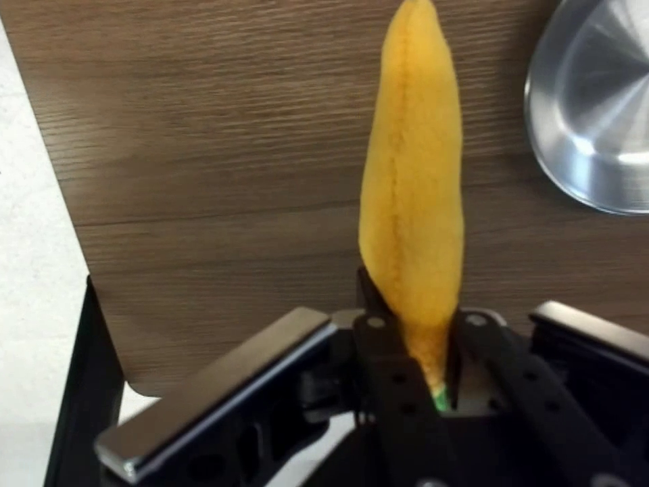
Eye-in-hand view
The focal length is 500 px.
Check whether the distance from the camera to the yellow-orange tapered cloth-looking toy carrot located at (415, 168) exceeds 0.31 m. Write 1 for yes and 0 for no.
0
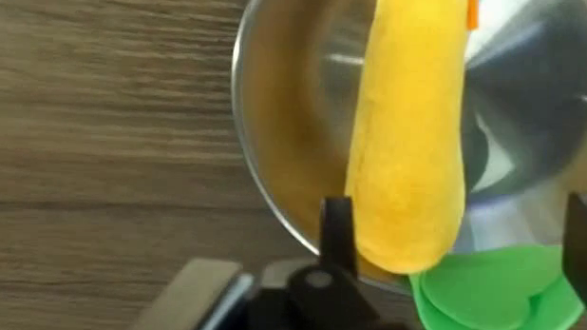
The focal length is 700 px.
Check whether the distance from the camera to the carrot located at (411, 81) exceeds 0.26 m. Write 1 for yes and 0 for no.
0
